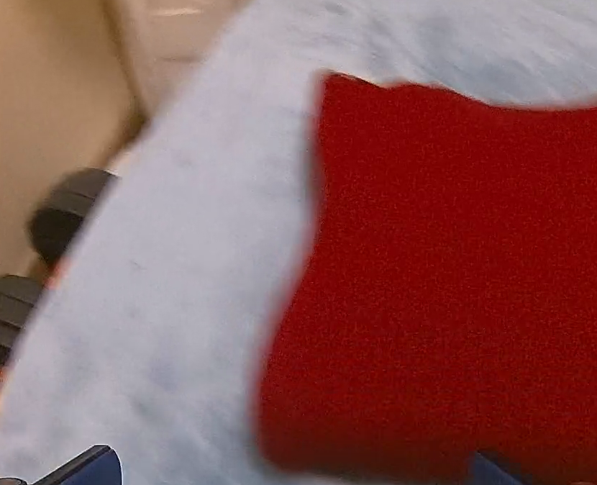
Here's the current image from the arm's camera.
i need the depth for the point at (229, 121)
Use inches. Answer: roughly 16.3 inches
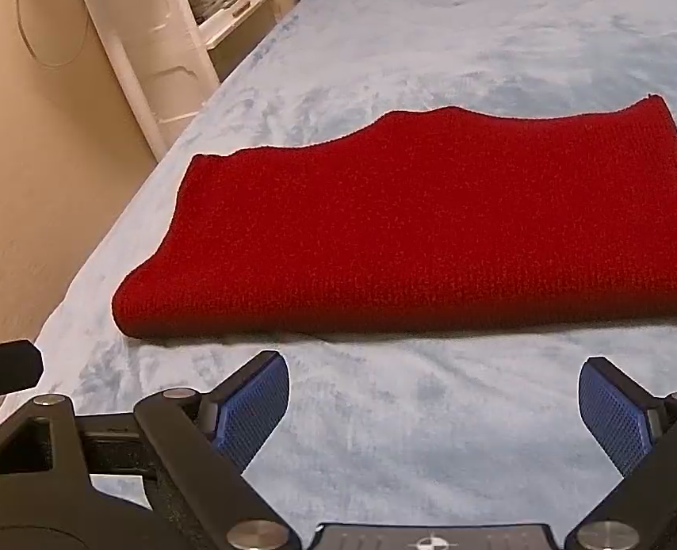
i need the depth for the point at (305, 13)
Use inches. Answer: roughly 48.4 inches
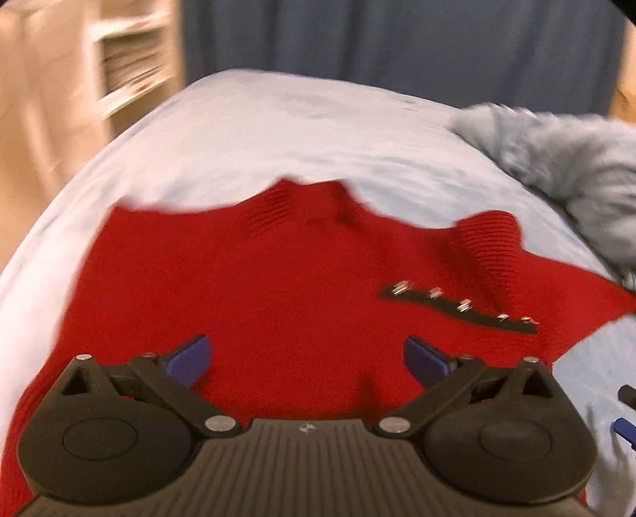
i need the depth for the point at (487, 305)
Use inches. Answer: roughly 9.1 inches
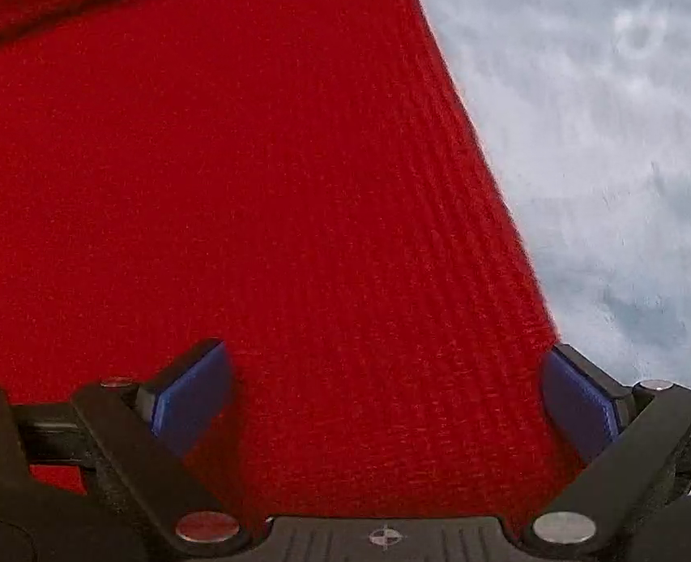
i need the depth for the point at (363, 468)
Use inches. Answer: roughly 6.3 inches
